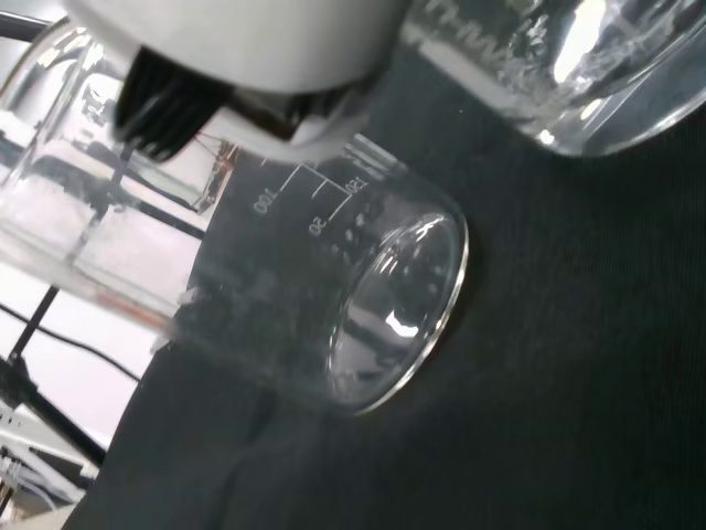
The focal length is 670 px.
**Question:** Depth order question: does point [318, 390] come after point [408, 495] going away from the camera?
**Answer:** Yes.

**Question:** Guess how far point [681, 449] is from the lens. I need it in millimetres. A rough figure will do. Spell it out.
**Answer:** Eighty-seven millimetres.

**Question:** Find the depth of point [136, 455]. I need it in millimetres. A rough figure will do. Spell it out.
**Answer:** Three hundred thirty millimetres.

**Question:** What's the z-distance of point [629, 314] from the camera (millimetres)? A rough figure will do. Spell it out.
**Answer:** One hundred seven millimetres.

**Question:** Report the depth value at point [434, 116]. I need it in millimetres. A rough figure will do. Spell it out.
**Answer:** Two hundred twenty-three millimetres.

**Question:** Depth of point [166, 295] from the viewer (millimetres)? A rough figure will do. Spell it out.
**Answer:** One hundred forty-nine millimetres.

